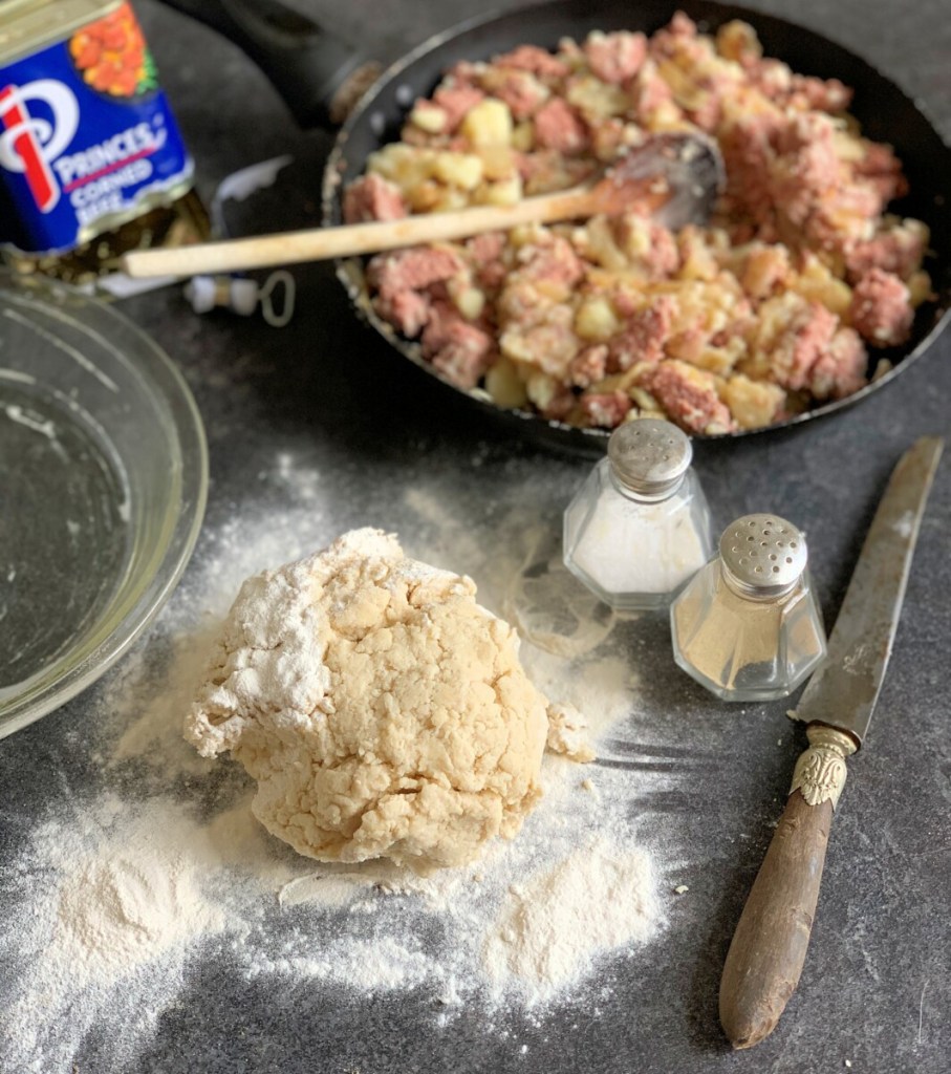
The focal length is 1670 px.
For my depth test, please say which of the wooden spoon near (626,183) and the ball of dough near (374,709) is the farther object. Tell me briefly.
The wooden spoon sits farther back.
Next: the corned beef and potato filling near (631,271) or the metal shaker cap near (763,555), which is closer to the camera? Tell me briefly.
The metal shaker cap is nearer the lens.
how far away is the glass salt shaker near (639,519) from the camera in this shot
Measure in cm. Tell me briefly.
Roughly 62.2 centimeters from the viewpoint.
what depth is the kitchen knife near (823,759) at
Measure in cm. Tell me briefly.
It's roughly 60.1 centimeters from the lens.
